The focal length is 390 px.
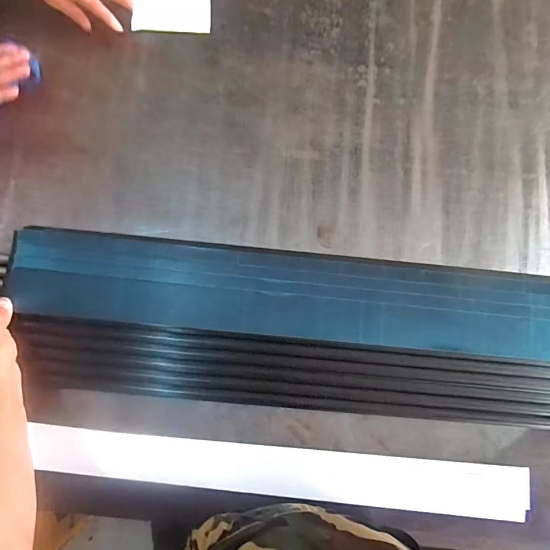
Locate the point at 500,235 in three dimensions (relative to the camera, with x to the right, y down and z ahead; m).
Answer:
(0.328, -0.053, 0.612)

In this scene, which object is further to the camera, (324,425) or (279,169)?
(279,169)

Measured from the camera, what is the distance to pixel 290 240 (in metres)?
0.58

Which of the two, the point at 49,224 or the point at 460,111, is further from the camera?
the point at 460,111

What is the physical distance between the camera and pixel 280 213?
0.59 m

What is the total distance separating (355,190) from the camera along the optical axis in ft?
2.00

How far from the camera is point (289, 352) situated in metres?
0.55

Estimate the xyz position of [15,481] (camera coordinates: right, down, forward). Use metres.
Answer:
(-0.243, 0.193, 0.328)

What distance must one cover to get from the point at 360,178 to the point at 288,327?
0.25 metres

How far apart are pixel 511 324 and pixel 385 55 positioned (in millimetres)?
447

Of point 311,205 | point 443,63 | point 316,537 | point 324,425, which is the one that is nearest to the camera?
point 316,537

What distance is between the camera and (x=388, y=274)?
564 mm

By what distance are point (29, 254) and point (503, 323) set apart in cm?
66.0

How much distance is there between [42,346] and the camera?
49.8 cm

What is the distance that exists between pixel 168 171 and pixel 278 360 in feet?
1.05

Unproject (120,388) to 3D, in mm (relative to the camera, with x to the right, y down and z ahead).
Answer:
(-220, 162, 524)

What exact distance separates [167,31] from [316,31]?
0.752ft

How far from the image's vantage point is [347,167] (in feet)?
2.02

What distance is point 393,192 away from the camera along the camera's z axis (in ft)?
2.01

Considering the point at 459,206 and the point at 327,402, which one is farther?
the point at 459,206

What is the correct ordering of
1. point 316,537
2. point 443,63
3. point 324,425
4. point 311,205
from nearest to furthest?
point 316,537, point 324,425, point 311,205, point 443,63

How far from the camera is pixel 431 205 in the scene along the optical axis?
0.61 metres

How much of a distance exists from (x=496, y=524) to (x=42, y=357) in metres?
0.66
